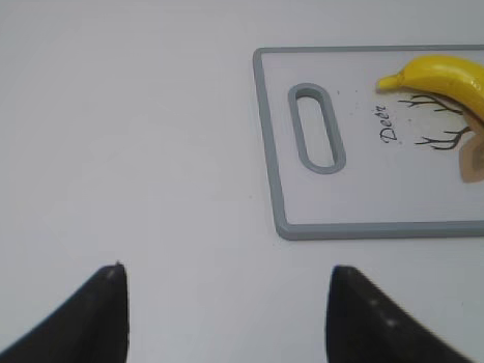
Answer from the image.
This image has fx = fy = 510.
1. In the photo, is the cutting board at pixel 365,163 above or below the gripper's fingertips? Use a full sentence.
In the photo, the cutting board at pixel 365,163 is above the gripper's fingertips.
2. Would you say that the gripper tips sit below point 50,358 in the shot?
No.
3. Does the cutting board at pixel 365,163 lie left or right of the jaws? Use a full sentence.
To grasp the cutting board at pixel 365,163, the jaws have to slide right.
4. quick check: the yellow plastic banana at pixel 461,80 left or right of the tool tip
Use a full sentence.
Horizontally, the yellow plastic banana at pixel 461,80 is offset from the gripper to the right.
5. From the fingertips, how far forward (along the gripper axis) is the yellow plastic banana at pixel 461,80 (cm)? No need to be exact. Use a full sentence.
For the fingertips to be even with the yellow plastic banana at pixel 461,80, the arm must advance 36 cm.
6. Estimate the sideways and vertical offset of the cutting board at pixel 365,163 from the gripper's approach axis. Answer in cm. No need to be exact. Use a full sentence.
The in-plane displacement from the gripper axis to the cutting board at pixel 365,163 amounts to 12 cm to the right and 7 cm down.
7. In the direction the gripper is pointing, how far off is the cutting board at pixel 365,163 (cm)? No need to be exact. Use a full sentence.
Counting only the direction the gripper points, the cutting board at pixel 365,163 is ahead of the jaw tips by 30 cm.
